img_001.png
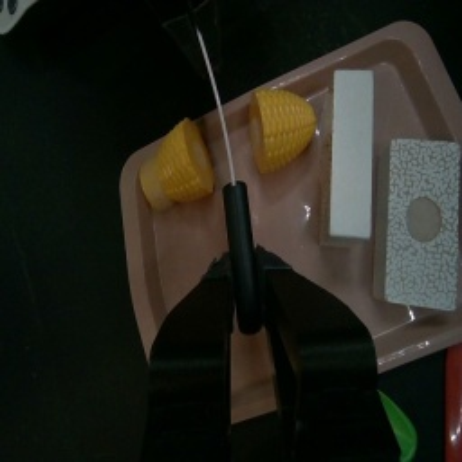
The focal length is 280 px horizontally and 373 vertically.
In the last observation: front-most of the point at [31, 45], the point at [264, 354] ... the point at [264, 354]
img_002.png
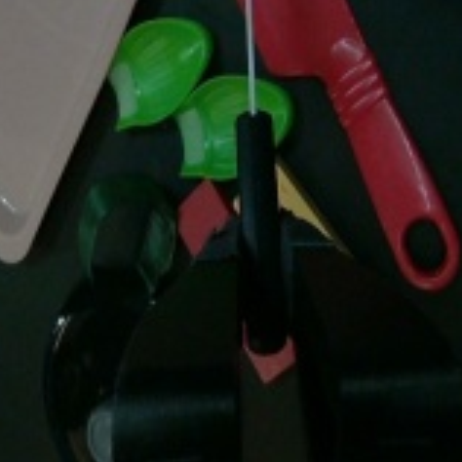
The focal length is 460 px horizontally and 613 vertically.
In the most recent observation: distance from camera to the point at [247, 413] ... 25.8 cm
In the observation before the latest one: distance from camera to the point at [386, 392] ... 17.2 cm
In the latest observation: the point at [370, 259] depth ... 21.8 cm
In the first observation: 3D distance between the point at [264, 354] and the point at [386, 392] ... 7.6 cm
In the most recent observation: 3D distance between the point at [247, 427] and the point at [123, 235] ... 10.6 cm
